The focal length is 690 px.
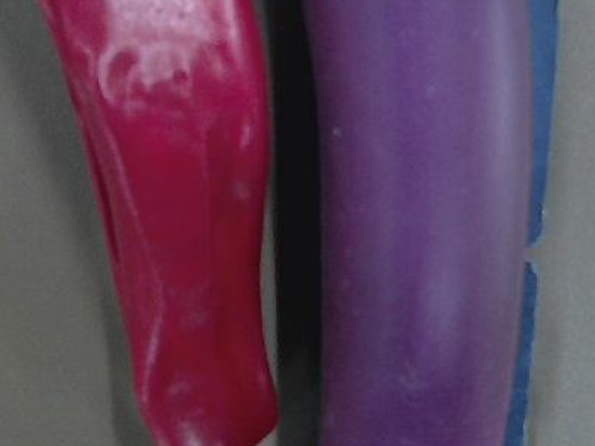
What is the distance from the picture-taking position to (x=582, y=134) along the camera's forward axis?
15.2 centimetres

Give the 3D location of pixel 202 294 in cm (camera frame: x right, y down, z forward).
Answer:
(-1.7, 1.3, 12.9)

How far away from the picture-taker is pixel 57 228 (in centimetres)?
15.7

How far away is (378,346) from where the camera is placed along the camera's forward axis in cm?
12.3

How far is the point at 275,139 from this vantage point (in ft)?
0.49

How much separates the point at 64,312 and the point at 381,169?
8.4 centimetres

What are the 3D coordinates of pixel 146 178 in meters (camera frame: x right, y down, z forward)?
(-0.026, -0.008, 0.122)

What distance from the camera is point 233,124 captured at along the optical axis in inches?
4.82

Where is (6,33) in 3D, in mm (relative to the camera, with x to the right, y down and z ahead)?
(-61, -40, 151)

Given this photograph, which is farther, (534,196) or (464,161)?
(534,196)

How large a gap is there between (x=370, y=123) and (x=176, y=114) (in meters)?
0.03

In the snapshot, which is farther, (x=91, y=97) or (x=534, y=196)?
(x=534, y=196)

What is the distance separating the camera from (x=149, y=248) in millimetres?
126

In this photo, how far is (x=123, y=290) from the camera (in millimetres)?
134

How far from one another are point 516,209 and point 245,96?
0.169 feet

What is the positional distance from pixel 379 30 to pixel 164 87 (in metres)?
0.04

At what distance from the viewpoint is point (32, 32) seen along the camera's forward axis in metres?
0.15

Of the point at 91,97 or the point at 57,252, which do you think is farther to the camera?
the point at 57,252

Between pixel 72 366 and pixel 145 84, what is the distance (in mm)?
74

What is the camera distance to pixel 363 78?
0.376 ft

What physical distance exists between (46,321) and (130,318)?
1.41 inches
